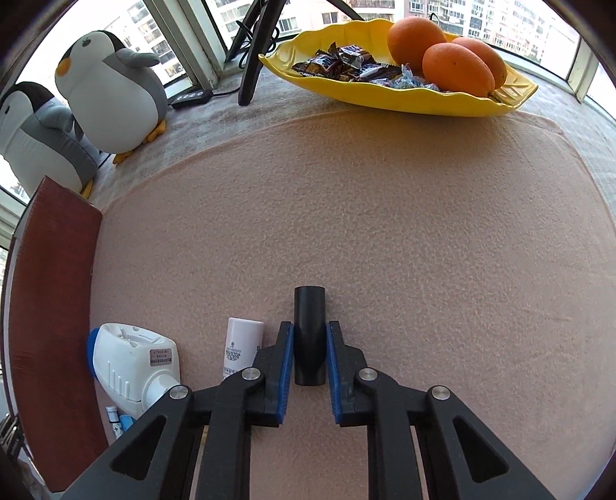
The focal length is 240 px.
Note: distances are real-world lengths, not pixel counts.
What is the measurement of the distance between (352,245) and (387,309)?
0.044 m

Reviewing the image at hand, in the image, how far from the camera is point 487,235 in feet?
0.421

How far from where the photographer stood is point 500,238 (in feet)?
0.413

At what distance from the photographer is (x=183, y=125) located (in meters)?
0.228

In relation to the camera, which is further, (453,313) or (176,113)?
(176,113)

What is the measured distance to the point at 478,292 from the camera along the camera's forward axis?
0.120 m

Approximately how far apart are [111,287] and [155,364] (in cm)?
12.7

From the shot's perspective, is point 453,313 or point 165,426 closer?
point 165,426

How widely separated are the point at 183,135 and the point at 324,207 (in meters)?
0.205

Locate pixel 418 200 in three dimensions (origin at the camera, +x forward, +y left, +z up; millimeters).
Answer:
(144, -74, 45)

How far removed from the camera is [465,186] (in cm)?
14.2

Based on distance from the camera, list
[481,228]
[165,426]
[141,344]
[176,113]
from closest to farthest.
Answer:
[165,426] → [141,344] → [481,228] → [176,113]

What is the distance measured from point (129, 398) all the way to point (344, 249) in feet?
0.510

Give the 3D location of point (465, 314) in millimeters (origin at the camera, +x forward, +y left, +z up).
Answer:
(118, -93, -28)

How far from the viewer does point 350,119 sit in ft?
0.583

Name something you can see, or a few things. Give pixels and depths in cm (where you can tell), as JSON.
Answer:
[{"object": "blue cap", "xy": [90, 353]}, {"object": "tripod leg", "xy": [256, 49]}, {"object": "yellow dish", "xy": [404, 95], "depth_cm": 11.9}, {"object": "black cylinder", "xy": [309, 330], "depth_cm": 11.8}, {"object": "white tube", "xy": [241, 346], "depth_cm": 11.6}]

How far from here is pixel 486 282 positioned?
0.120 meters

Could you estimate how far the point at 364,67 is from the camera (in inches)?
6.67
